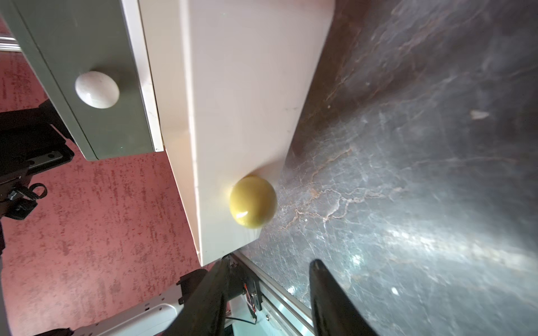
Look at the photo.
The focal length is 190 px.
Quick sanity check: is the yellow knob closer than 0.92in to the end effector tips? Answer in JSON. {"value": false}
